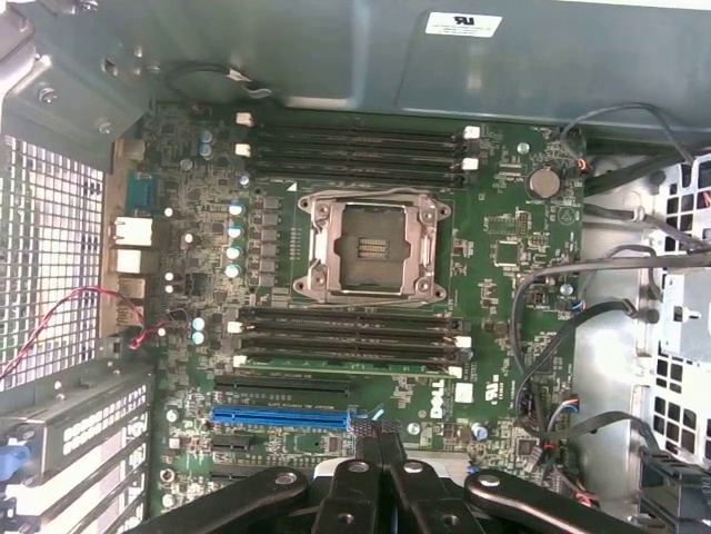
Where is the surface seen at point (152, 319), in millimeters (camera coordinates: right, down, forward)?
(-136, 32, 293)

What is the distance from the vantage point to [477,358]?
0.30 m

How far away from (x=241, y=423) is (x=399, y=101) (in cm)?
23.3

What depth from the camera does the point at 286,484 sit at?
0.296 ft

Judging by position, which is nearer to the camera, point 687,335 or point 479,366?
point 687,335

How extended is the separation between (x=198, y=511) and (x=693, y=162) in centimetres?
35.0

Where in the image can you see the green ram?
[344,364]

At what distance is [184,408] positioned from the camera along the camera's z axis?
297mm

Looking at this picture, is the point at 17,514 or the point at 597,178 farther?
the point at 597,178

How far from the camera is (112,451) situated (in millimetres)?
248

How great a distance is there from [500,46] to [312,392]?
0.23 meters

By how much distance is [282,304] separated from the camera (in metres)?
0.30

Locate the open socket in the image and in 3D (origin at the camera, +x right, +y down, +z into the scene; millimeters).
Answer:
[372,247], at (12, -16, 294)

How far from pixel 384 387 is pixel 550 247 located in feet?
0.49

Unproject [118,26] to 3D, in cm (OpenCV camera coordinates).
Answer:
(-10.8, -11.2, 19.7)

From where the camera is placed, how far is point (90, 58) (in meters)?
0.19

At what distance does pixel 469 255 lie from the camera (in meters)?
0.30

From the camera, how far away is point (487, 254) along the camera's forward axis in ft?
0.98

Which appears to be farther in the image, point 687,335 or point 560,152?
point 560,152
